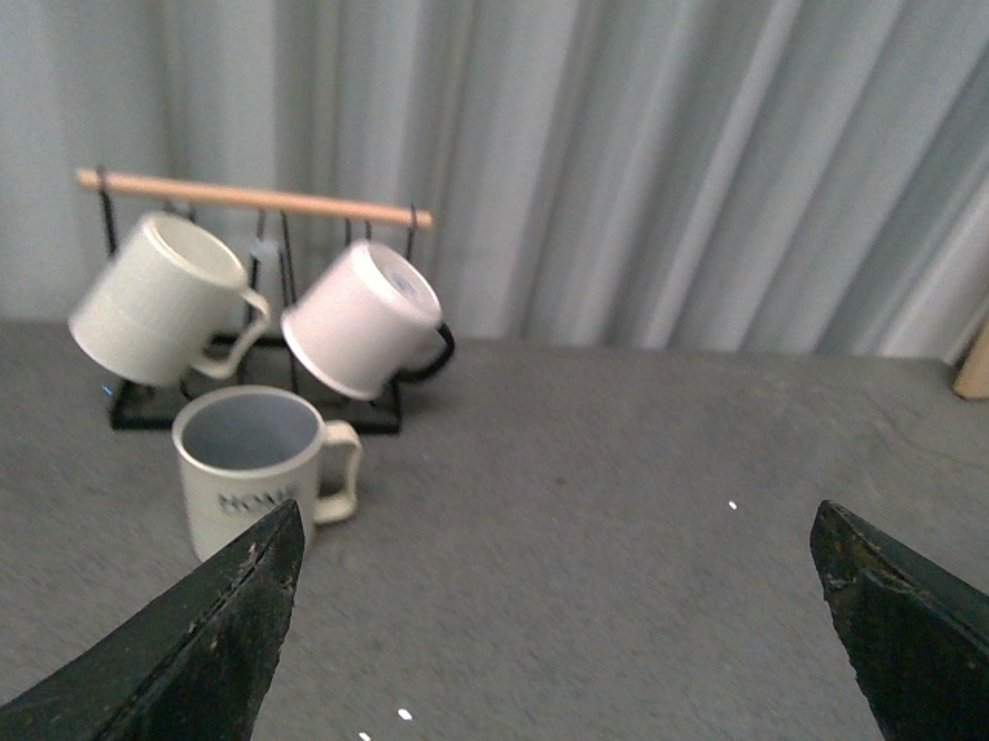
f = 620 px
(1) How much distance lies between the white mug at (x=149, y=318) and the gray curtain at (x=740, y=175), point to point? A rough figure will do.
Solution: 612 mm
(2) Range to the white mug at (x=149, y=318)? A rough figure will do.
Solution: 409 mm
